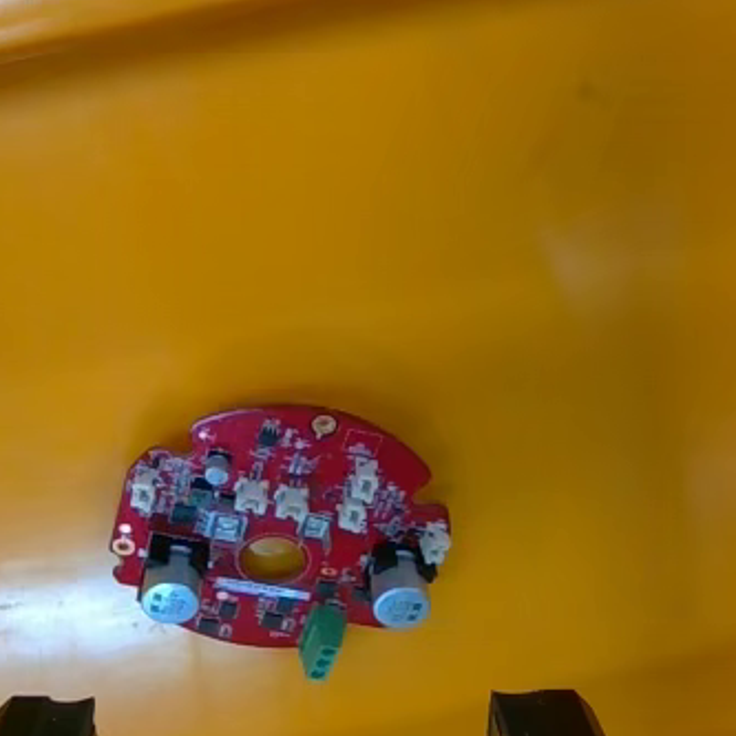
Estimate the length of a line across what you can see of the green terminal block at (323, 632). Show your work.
Real span ≈ 2.1 cm
Opposite edges: (311, 676), (331, 604)
Span in the image = √((331 − 311)² + (676 − 604)²) = 75 px
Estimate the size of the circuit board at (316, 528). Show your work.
Real span ≈ 9.0 cm
Opposite edges: (118, 512), (448, 540)
Span in the image = √((448 − 118)² + (540 − 512)²) = 331 px
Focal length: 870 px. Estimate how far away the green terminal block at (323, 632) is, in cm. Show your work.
Distance from the camera = focal length × real span ÷ span in the image = 870 × 2.1 ÷ 75 = 24.4 cm
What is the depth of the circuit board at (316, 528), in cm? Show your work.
Distance from the camera = focal length × real span ÷ span in the image = 870 × 9.0 ÷ 331 = 23.7 cm
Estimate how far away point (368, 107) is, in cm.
20.9
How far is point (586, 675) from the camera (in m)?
0.283
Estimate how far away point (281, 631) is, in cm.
26.0
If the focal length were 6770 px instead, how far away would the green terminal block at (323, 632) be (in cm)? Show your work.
Distance from the camera = focal length × real span ÷ span in the image = 6770 × 2.1 ÷ 75 = 189.6 cm
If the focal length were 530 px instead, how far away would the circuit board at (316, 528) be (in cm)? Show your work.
Distance from the camera = focal length × real span ÷ span in the image = 530 × 9.0 ÷ 331 = 14.4 cm
